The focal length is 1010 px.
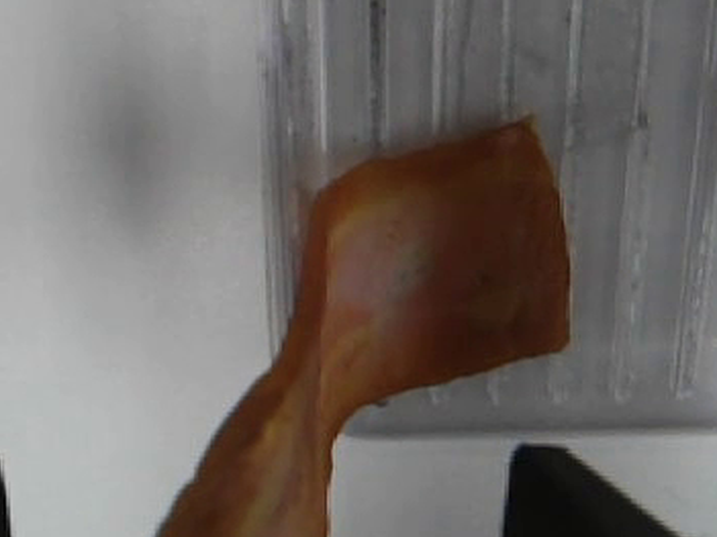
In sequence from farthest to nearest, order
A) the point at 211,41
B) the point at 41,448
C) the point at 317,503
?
the point at 41,448
the point at 211,41
the point at 317,503

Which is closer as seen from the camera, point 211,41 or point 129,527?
point 211,41

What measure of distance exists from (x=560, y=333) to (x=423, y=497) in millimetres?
44

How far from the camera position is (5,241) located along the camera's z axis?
0.18 m

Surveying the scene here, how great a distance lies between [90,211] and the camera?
6.92 inches

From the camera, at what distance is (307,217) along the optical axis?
178 millimetres

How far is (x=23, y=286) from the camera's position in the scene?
180 mm

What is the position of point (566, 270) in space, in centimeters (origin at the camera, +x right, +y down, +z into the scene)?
(3.6, 0.0, 17.9)

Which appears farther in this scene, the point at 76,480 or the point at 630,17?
the point at 76,480

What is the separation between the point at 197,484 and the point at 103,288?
86 mm

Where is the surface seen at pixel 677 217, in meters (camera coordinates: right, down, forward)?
(0.055, -0.009, 0.182)

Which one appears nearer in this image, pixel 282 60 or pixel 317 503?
pixel 317 503

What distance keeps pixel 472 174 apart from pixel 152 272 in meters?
0.06

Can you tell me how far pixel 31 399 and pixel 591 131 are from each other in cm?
11.3

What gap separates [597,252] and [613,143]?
1.9 centimetres

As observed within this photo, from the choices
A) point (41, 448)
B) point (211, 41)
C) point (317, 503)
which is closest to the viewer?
point (317, 503)

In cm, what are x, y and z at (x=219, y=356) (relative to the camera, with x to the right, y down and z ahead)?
(-2.6, 1.6, 18.7)

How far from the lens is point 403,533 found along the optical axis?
0.20 m

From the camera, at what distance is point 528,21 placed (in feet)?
0.55

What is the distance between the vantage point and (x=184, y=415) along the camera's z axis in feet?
0.63

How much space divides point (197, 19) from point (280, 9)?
14 mm

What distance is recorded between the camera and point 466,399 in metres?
0.19

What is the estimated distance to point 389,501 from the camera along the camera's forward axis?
0.20 meters
